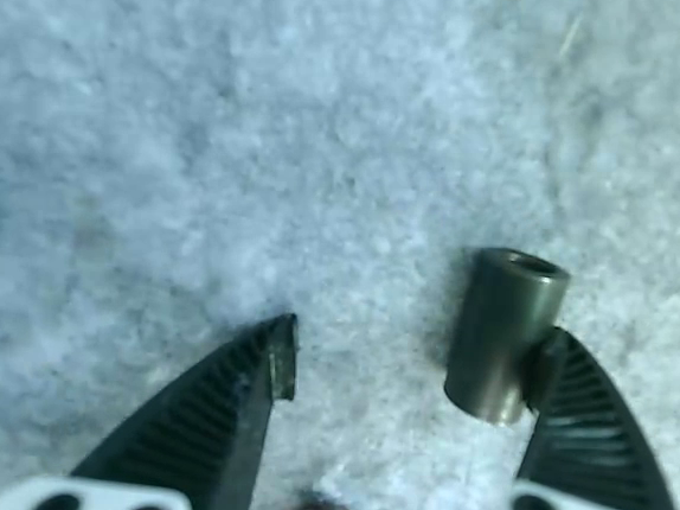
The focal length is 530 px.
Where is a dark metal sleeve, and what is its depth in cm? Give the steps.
Location: (517, 291)
Opposite edges: (474, 415), (527, 255)
Size in the image = √((527 - 474)² + (415 - 255)²) = 169 px
Actual size ≈ 3.6 cm
Distance = focal length × actual size / size in the image = 530 × 3.6 / 169 = 11.3 cm
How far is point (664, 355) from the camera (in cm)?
12.5
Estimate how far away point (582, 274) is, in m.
0.115
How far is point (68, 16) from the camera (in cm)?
8.8
